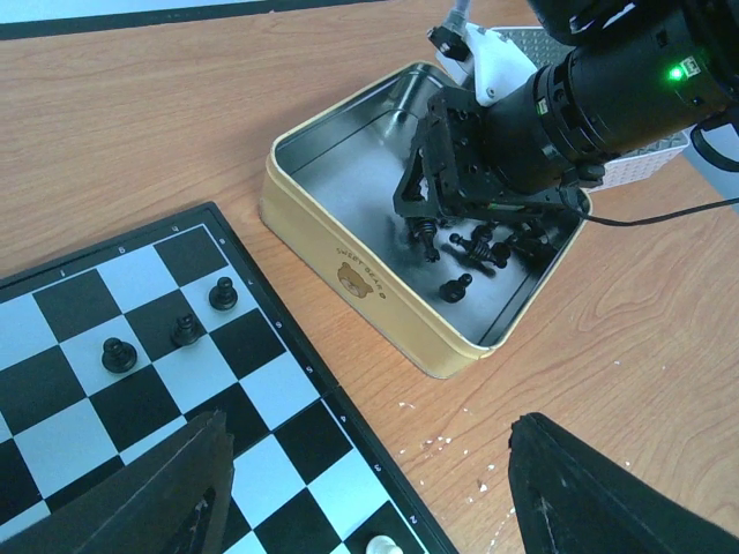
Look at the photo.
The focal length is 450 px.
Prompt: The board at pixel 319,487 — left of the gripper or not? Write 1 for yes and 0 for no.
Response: 1

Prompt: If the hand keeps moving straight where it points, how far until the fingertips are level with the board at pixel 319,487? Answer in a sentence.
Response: The fingertips would draw level with the board at pixel 319,487 after a forward move of 9.1 cm.

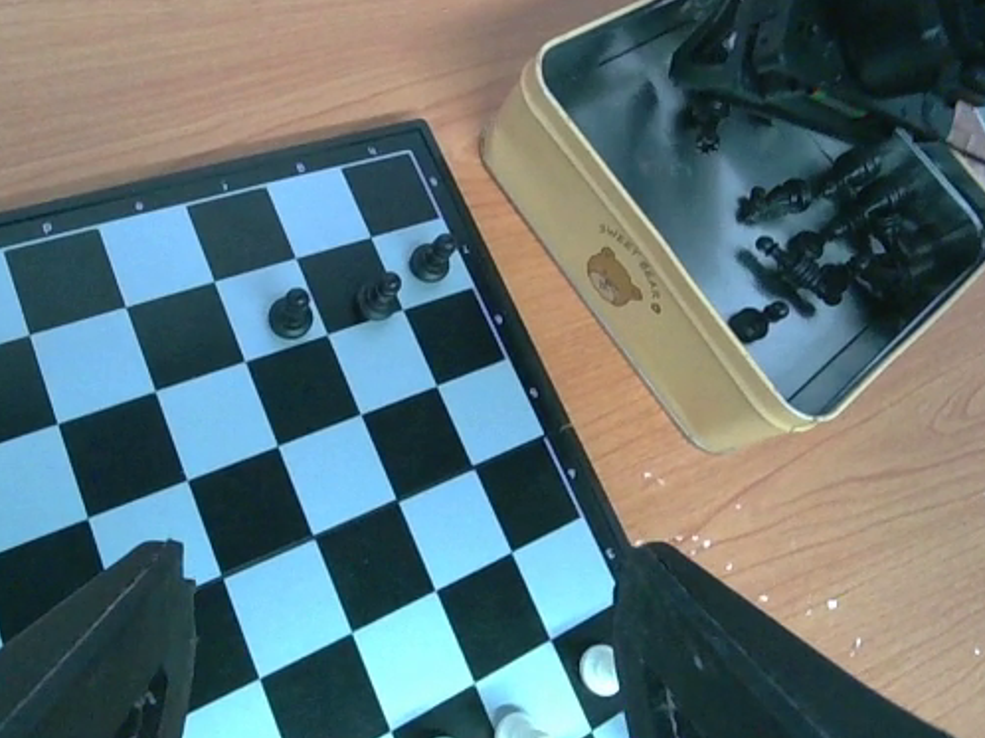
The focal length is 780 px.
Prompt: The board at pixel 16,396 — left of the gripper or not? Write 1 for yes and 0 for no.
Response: 1

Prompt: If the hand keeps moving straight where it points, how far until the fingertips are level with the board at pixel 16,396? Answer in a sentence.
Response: The fingertips would draw level with the board at pixel 16,396 after a forward move of 13.7 cm.

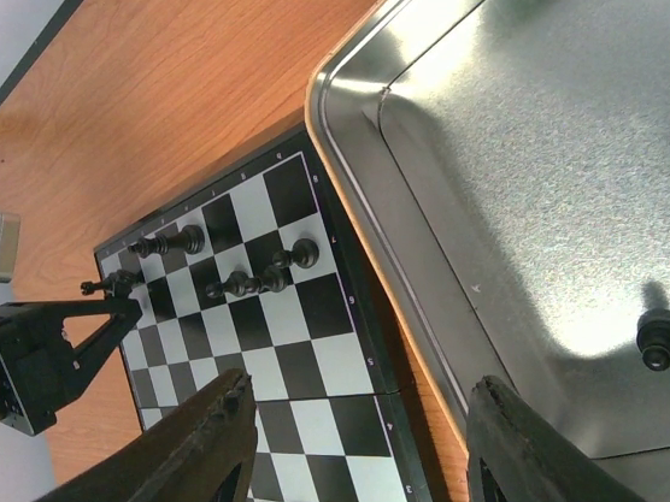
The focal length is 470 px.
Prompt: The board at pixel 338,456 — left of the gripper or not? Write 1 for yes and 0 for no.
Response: 1

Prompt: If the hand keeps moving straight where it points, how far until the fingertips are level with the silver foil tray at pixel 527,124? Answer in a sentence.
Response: The fingertips would draw level with the silver foil tray at pixel 527,124 after a forward move of 11.7 cm.

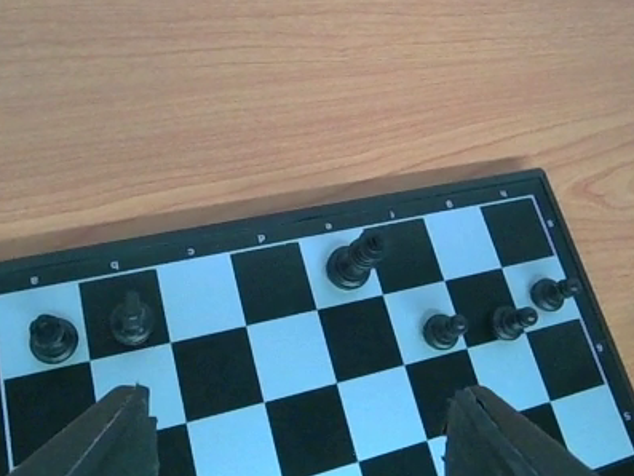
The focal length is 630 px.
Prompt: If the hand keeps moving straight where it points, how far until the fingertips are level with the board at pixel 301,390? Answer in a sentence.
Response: The fingertips would draw level with the board at pixel 301,390 after a forward move of 12.8 cm.

